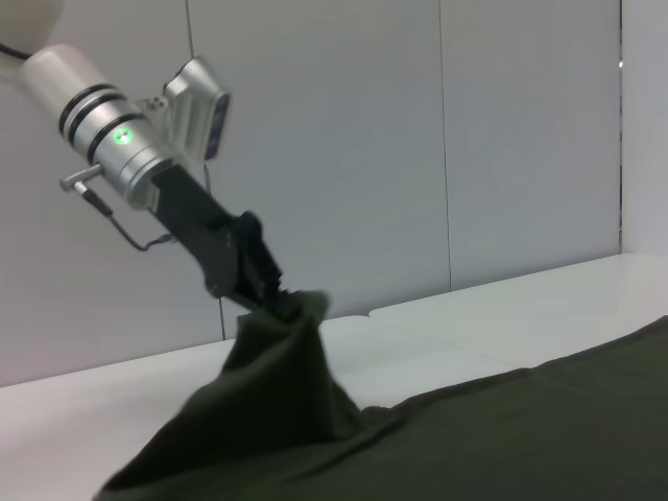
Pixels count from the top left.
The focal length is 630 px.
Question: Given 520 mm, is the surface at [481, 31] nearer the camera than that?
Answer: No

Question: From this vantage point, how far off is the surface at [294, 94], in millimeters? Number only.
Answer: 838

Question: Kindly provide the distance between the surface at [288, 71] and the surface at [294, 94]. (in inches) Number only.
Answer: 1.2

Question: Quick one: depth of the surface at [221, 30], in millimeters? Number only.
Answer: 780

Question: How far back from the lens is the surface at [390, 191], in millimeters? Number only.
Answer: 934

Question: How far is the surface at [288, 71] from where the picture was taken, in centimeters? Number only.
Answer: 83.0

